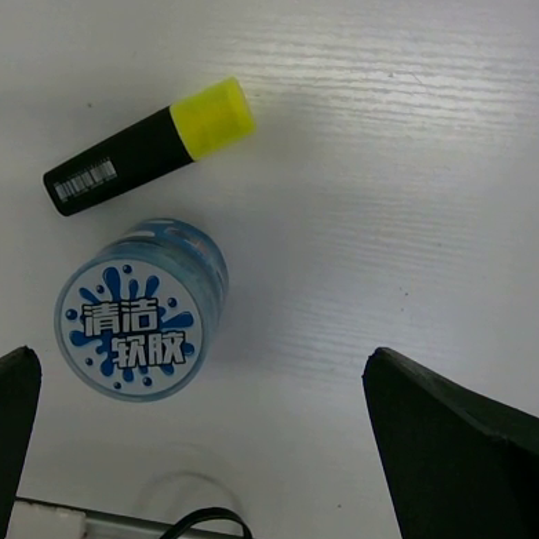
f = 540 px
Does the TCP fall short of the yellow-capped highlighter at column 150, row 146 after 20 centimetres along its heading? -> no
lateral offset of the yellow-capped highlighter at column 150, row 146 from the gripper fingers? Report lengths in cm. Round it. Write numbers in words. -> two centimetres left
